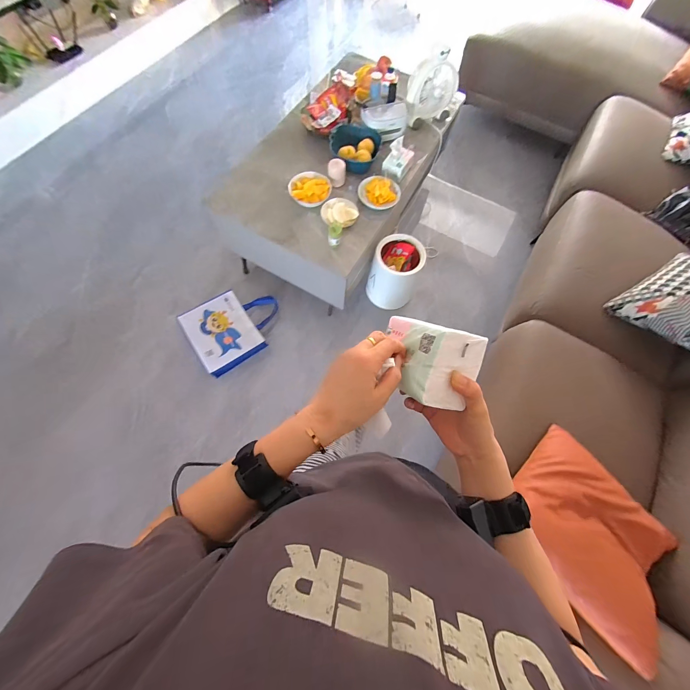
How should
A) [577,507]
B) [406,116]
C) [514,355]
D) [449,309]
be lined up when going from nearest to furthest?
[577,507] → [514,355] → [406,116] → [449,309]

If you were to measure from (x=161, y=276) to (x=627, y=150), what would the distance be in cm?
252.8

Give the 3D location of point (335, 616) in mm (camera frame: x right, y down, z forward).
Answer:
(-6, 157, 172)

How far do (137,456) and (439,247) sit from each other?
6.274ft

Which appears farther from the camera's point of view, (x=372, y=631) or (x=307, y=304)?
(x=307, y=304)

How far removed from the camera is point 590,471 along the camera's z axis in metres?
0.80

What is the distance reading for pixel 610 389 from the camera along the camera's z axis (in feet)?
3.12

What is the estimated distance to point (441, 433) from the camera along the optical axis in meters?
0.40

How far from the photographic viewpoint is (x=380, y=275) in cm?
144.0

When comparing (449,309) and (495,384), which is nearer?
(495,384)

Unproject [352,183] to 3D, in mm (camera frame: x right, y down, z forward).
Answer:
(38, -781, 1443)

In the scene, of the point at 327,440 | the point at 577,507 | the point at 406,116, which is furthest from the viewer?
the point at 406,116

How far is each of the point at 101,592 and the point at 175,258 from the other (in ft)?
6.95

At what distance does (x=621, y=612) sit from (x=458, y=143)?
88.72 inches

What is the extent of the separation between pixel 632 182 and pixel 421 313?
1.05m

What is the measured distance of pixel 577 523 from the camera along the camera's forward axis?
2.400 feet

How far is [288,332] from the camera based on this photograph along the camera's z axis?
1566mm

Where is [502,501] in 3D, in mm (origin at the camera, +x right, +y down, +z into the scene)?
(187, 186, 353)

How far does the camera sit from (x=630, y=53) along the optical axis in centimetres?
136.7

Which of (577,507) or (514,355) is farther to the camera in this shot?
(514,355)

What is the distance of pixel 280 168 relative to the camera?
4.380ft

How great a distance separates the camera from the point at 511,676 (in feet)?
0.55

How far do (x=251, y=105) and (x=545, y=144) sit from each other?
2.02 meters
